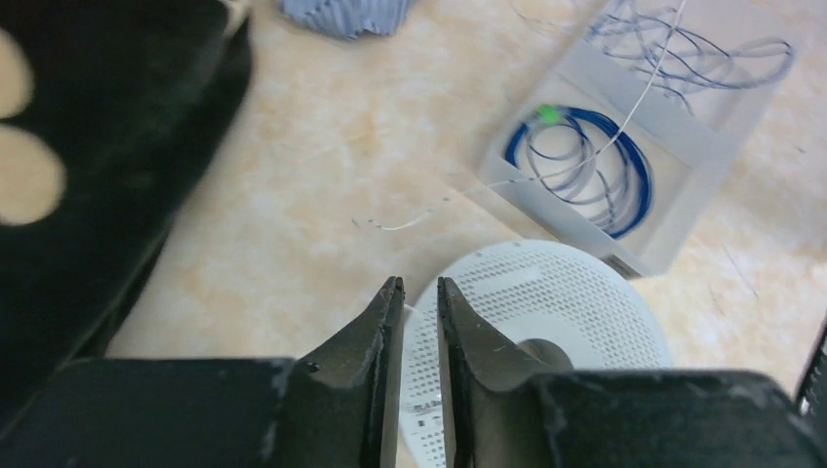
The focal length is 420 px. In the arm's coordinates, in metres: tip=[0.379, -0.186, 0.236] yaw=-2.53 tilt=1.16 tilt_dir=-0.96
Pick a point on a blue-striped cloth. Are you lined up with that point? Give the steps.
Blue-striped cloth: pixel (339, 19)
Spot straight below the gripper: (421, 323)
Offset right in the image: about -0.078 m
Offset up in the image: about 0.288 m
Image right, in the arm's axes = (cos(yaw), sin(yaw)) = (cos(-2.53), sin(-2.53)) = (-0.819, -0.574)
Image up, in the arm's axes = (-sin(yaw), cos(yaw)) = (0.574, -0.819)
Move = offset right * image right + offset up * image up = -0.078 * (-0.819, -0.574) + 0.288 * (0.574, -0.819) = (0.229, -0.191) m
Goal = tip + move = (0.379, -0.186) + (0.229, -0.191) = (0.608, -0.377) m
Distance to move = sqrt(0.229^2 + (-0.191)^2) = 0.298 m
Lined up (within 0.02 m)? 0.298 >= 0.02, so no
